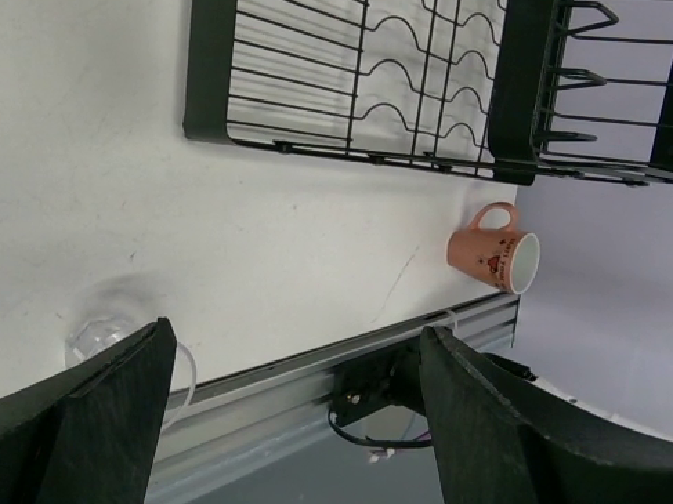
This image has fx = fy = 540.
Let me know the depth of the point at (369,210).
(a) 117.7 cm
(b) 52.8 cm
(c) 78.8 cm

(b) 52.8 cm

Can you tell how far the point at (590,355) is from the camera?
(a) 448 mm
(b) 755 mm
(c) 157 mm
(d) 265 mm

(b) 755 mm

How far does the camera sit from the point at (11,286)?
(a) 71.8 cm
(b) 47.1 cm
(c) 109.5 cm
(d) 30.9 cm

(d) 30.9 cm

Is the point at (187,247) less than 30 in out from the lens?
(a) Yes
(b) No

(a) Yes

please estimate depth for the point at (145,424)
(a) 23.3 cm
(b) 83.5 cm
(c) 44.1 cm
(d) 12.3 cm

(d) 12.3 cm

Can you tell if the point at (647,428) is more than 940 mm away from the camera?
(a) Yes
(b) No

(b) No

